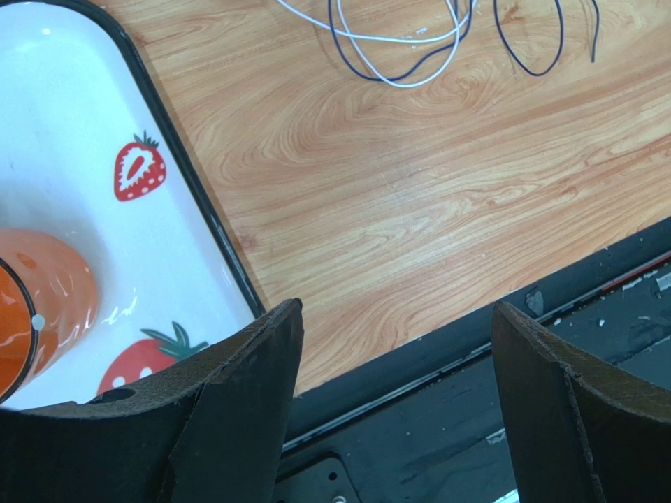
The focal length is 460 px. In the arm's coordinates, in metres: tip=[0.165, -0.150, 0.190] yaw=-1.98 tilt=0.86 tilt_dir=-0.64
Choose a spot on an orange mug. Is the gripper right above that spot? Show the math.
Orange mug: pixel (8, 314)
Going straight down, the gripper lands at: (331, 270)
Gap right in the image ~ -0.193 m
Gap up in the image ~ -0.024 m
Image right, in the arm's axes = (cos(yaw), sin(yaw)) = (cos(-1.98), sin(-1.98)) = (-0.398, -0.917)
Image up, in the arm's axes = (-sin(yaw), cos(yaw)) = (0.917, -0.398)
Move = gap right * image right + gap up * image up = -0.193 * (-0.398, -0.917) + (-0.024) * (0.917, -0.398) = (0.055, 0.187) m
Target = tip + move = (0.165, -0.150) + (0.055, 0.187) = (0.220, 0.037) m
Length of the move = sqrt(0.055**2 + 0.187**2) = 0.195 m
Lined up (within 0.02 m)? 0.195 >= 0.02, so no
